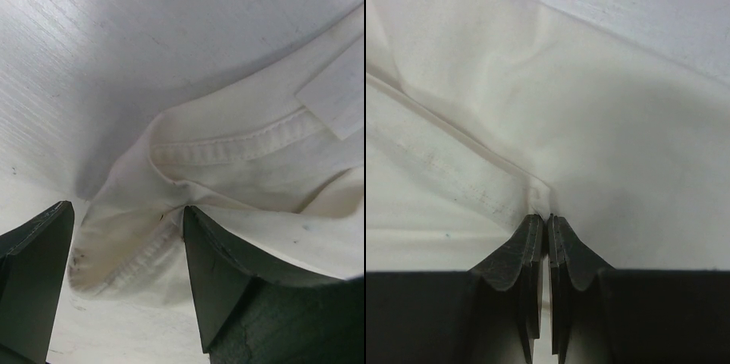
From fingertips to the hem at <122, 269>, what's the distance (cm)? 3.8 cm
